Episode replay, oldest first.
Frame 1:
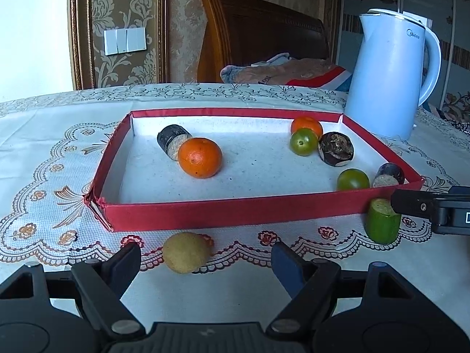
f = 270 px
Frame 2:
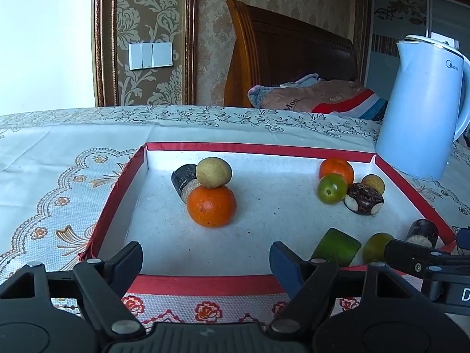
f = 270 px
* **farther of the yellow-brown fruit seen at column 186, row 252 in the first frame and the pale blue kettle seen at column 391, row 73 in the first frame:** The pale blue kettle
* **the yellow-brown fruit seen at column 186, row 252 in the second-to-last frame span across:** 3 centimeters
